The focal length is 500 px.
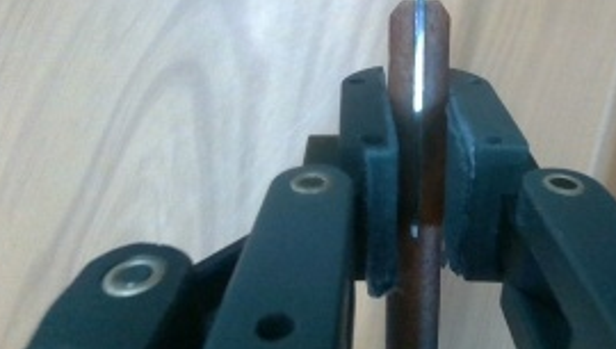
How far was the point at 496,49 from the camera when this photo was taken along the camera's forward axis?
0.498 feet

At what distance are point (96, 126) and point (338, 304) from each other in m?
0.13

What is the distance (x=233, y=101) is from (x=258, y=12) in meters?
0.03

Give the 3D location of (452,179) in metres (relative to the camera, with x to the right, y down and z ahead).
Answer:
(0.026, 0.001, 0.086)

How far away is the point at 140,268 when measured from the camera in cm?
6.7

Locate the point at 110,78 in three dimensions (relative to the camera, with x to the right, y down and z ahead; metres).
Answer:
(-0.061, -0.030, 0.164)

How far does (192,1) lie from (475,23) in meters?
0.09

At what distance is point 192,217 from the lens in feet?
0.51

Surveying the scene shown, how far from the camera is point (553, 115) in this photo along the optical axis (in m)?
0.15

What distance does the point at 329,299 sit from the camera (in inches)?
2.22

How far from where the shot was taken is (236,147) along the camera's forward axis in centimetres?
15.7

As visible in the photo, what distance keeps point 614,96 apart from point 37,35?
18.6 centimetres

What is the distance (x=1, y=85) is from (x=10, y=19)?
0.02 metres

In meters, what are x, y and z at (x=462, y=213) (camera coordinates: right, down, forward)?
(0.026, 0.007, 0.081)

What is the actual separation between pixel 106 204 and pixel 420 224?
0.349 ft

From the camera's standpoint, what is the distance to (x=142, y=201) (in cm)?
15.9

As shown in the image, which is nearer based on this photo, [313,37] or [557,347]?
[557,347]

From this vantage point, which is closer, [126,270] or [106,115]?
[126,270]

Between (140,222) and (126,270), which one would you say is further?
(140,222)

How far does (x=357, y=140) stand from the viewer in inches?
3.19

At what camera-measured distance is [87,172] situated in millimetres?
162
